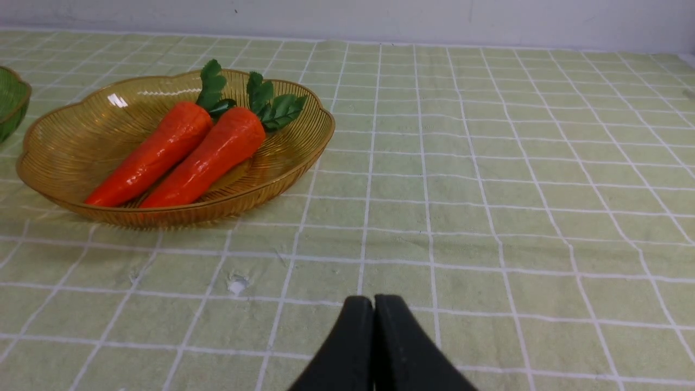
Query: Say how much deeper the spot at 538,111 sits than the amber plate near 71,146. Tell me briefly.
Result: 0.120 m farther.
Query: What is the distance between the camera and the spot at 472,24? Tell me briefly.
Result: Depth: 0.736 m.
Query: i need the depth for the spot at 534,174
Answer in a sentence.
Result: It's 0.451 m away.
Query: Please identify which of the spot at 462,336 and the spot at 258,253 is nearest the camera. Tell me briefly.
Result: The spot at 462,336, it seems.
Query: Estimate the distance that separates the spot at 498,250 and the amber plate near 71,146. Tell me briefly.
Result: Looks like 0.375 m.
Query: Which object, the spot at 305,114 or the spot at 498,250, has more distance to the camera? Answer in a sentence.
Result: It would be the spot at 305,114.
Query: What distance separates the spot at 462,336 from the spot at 305,114? Tell me briefly.
Result: Estimated: 0.267 m.
